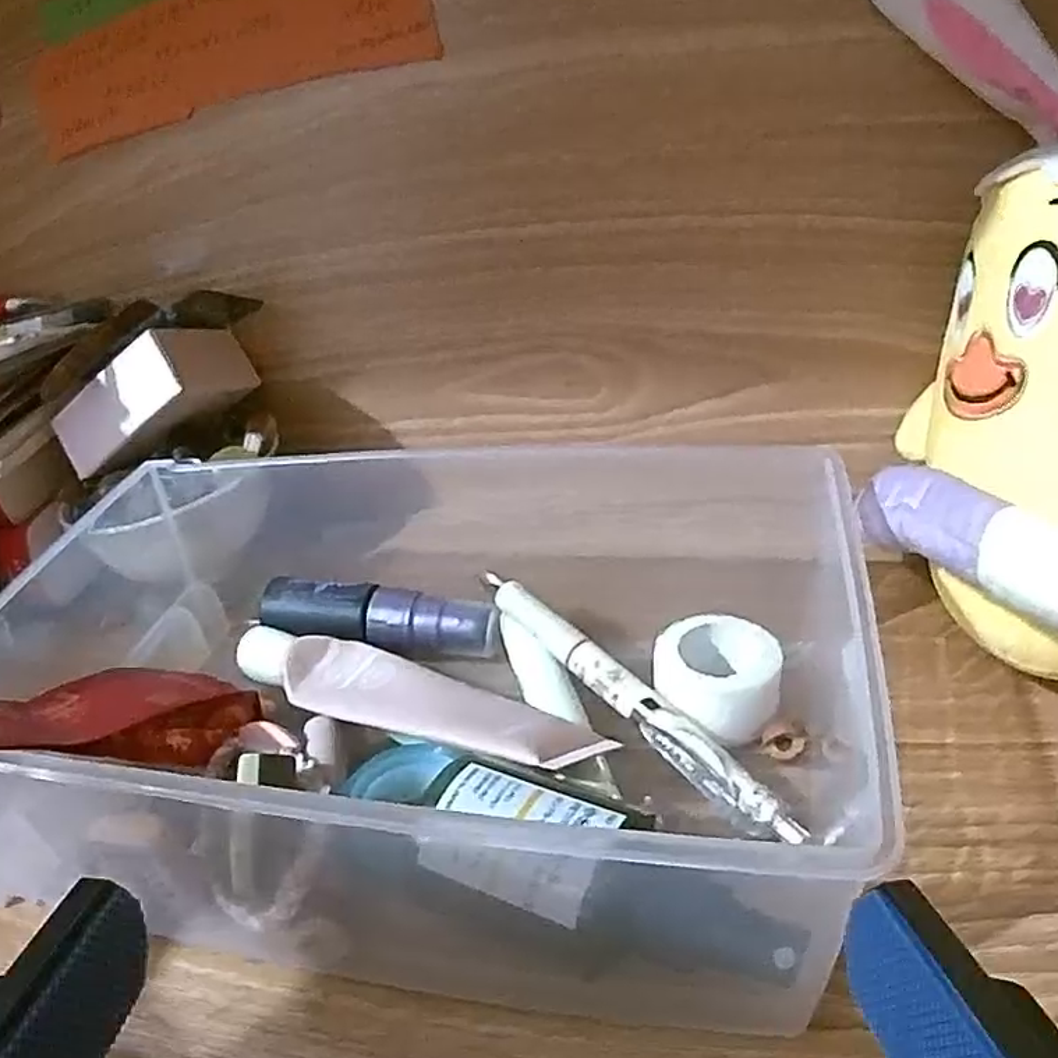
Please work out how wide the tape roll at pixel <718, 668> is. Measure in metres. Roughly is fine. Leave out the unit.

0.04

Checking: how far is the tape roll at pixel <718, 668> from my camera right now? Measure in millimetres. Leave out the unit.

262

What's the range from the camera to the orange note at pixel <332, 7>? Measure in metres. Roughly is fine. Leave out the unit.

0.28

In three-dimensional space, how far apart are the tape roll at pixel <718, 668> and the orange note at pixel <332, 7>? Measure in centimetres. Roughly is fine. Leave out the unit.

31

